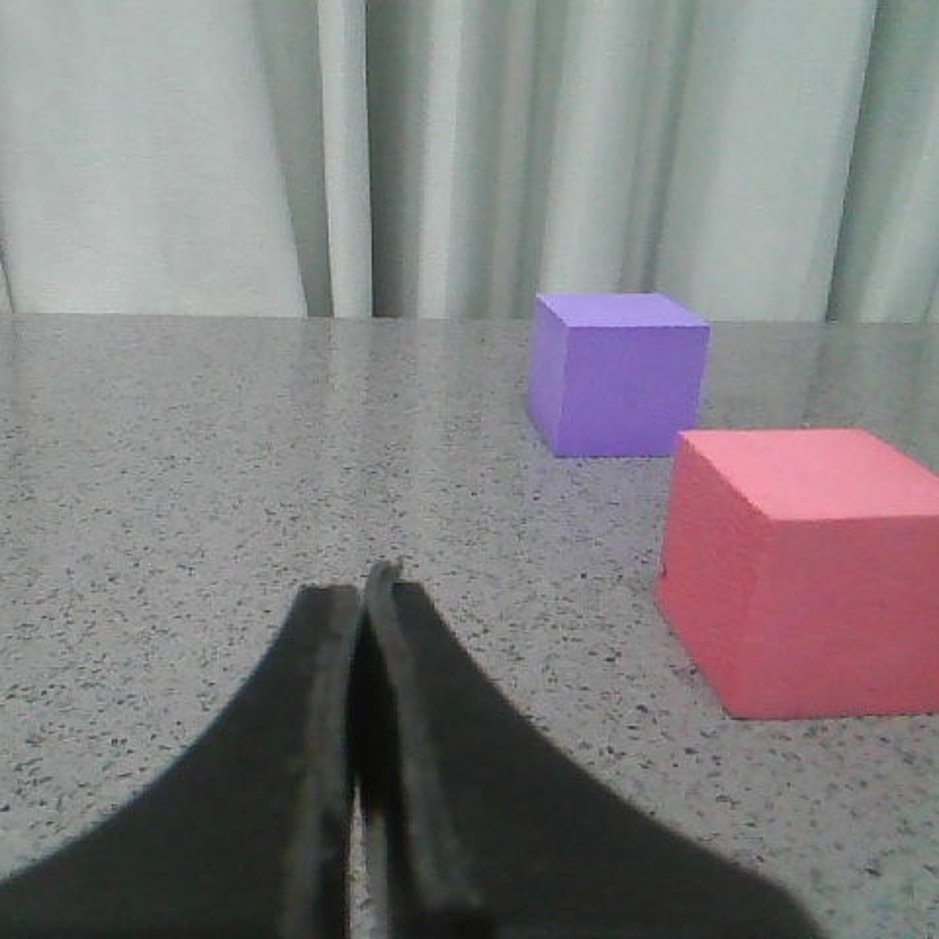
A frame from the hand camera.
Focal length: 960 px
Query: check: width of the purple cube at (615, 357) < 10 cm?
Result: yes
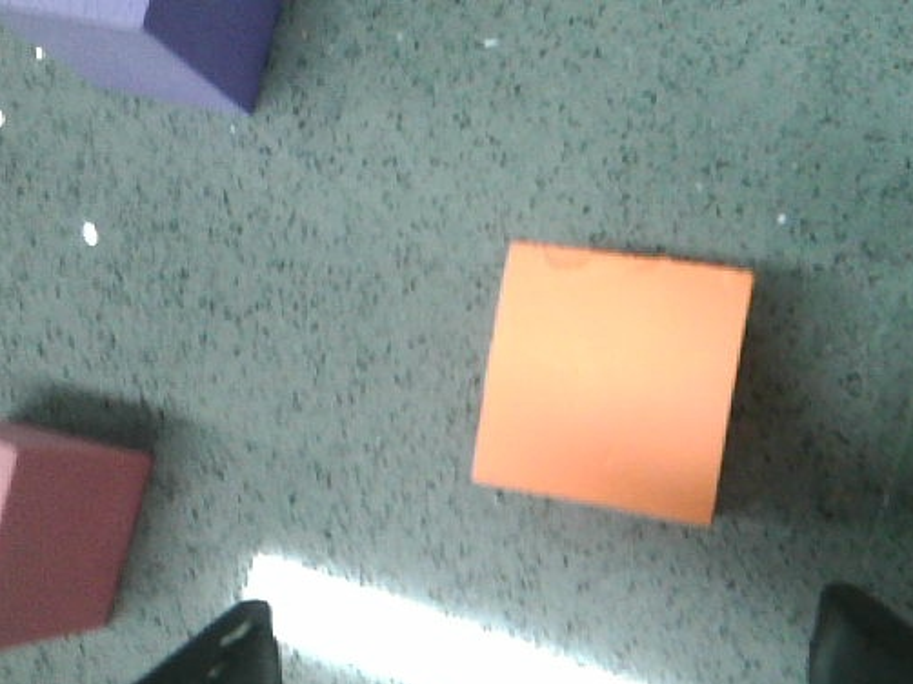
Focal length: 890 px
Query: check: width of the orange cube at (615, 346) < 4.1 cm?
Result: no
